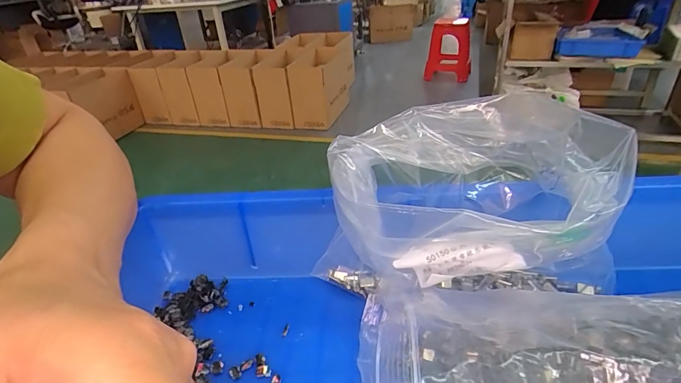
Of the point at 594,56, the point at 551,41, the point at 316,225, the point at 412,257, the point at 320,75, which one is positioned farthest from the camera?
the point at 320,75

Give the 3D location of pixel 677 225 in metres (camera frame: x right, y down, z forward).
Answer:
(0.243, 0.024, 0.283)

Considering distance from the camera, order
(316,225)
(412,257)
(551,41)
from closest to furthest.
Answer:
(412,257), (316,225), (551,41)

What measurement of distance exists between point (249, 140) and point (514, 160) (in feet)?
9.037

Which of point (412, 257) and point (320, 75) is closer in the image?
point (412, 257)

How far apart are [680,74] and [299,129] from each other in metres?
2.269

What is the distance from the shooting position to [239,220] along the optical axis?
0.981ft

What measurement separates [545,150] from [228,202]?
22.5cm

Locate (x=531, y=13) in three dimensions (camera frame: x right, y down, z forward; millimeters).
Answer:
(1094, -1016, 2246)

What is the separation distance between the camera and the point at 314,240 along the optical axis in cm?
30.1

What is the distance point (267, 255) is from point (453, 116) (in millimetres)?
175

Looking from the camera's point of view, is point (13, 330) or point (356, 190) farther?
point (356, 190)

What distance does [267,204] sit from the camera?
29.3 centimetres

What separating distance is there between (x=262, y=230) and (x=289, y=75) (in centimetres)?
249.3

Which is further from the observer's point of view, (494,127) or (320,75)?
(320,75)

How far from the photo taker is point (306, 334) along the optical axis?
0.882 ft

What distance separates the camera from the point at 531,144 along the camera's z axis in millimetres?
270

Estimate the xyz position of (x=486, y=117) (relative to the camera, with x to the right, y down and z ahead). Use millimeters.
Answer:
(98, -50, 264)

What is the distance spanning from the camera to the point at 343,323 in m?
0.277

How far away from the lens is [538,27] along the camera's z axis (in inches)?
82.71

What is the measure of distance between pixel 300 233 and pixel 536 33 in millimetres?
2343

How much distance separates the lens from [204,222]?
11.84 inches

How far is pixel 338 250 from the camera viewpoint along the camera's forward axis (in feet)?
0.960
